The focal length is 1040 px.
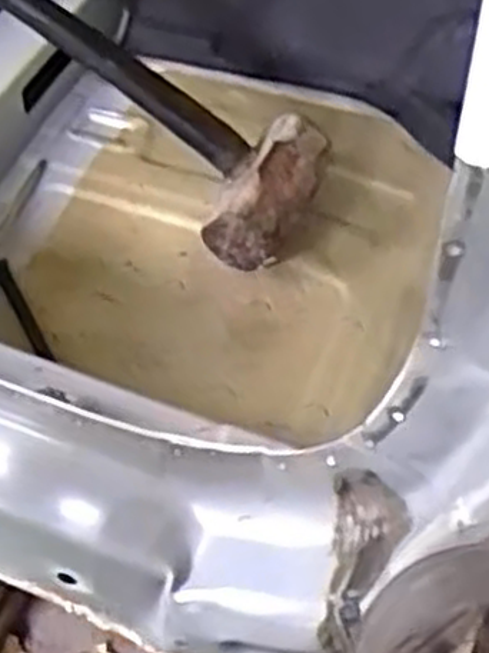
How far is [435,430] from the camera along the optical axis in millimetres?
531

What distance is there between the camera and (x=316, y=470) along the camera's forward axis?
0.60m

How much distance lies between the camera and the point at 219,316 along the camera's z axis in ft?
3.01

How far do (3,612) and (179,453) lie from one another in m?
0.48

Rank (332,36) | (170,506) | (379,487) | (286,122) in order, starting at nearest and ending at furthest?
(379,487) → (170,506) → (286,122) → (332,36)

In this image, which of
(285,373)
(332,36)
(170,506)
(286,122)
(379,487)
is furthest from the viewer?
(332,36)

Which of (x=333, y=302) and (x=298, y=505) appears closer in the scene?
(x=298, y=505)

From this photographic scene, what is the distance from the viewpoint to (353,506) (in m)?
0.59

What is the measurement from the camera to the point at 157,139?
1.03 m

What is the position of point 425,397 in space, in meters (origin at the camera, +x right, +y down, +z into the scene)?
(0.088, 0.035, 0.521)

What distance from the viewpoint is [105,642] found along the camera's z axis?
106.9cm

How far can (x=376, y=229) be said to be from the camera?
1014mm

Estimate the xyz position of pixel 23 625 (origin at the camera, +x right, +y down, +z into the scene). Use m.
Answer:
(-0.229, 0.310, 1.067)

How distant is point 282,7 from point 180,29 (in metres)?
0.13

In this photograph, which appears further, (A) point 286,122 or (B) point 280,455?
(A) point 286,122

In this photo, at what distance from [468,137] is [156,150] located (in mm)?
657

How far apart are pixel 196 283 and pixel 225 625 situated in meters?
0.39

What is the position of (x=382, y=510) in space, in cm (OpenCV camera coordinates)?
(7.5, 10.1, 58.0)

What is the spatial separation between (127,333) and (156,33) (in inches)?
15.81

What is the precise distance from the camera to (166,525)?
0.66 meters

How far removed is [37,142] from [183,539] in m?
0.56

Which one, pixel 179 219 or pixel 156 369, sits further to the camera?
pixel 179 219

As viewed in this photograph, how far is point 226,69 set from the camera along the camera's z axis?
111.8 cm
